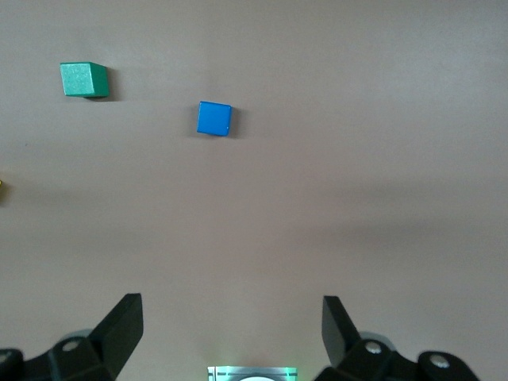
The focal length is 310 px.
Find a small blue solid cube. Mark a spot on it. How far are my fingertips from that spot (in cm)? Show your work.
Where the fingertips would meet: at (235, 303), depth ≈ 16.4 cm
Small blue solid cube: at (213, 118), depth ≈ 49.6 cm
Forward = object depth - fingertip depth = 49.6 - 16.4 = 33.2 cm
Right of the fingertips ≈ -5.7 cm
Down from the fingertips ≈ -17.8 cm
Distance = √(forward² + right² + down²) = √(33.2² + (-5.7)² + (-17.8)²) = 38.1 cm
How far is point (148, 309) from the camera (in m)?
0.636
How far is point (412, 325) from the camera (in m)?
0.643
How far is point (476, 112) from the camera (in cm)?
53.7
